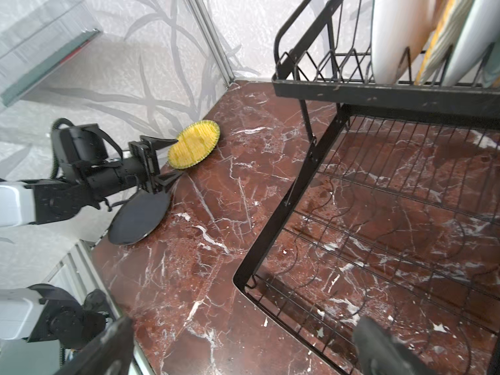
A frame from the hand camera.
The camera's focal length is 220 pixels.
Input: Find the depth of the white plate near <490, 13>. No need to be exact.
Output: About 5 in from the camera.
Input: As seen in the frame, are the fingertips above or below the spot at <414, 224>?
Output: In the frame, the fingertips are below the spot at <414, 224>.
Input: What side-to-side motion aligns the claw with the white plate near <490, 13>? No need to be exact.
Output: Should be 5 in to the right.
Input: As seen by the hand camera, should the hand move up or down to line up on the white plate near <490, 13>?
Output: Move up in the image.
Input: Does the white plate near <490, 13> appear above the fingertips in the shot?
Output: Yes.
